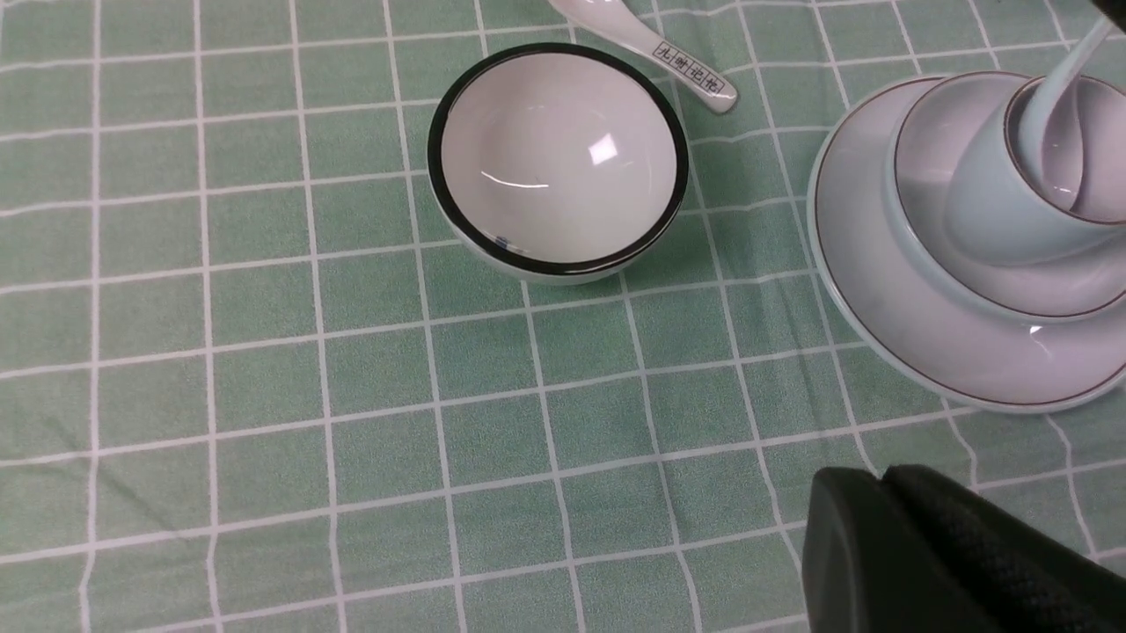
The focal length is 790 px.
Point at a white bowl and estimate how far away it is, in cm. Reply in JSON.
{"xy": [557, 159], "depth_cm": 37.2}
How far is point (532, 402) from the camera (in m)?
0.362
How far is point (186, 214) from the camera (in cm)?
37.2
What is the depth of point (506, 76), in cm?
35.9
